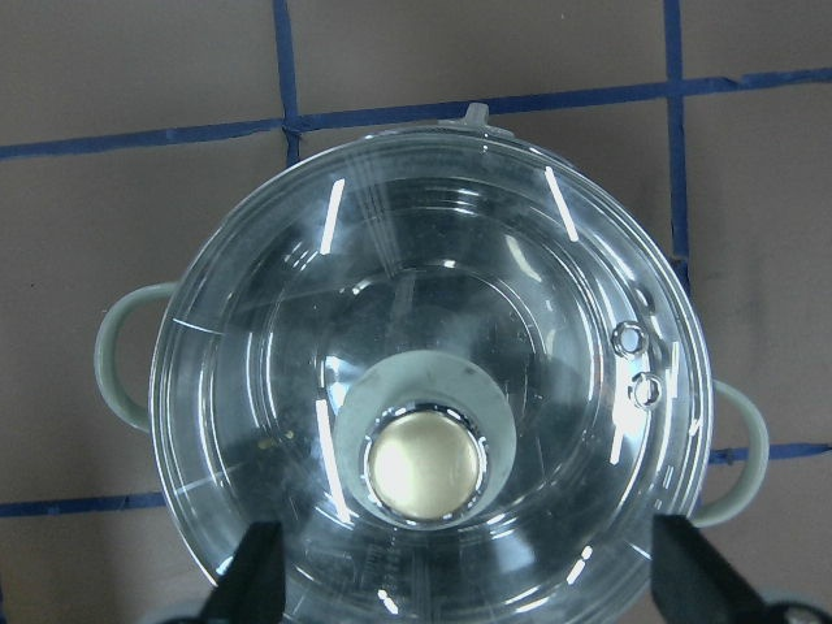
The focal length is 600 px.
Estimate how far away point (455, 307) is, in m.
0.34
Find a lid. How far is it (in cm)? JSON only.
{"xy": [432, 363], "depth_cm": 22.7}
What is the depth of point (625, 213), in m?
0.26
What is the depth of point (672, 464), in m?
0.27
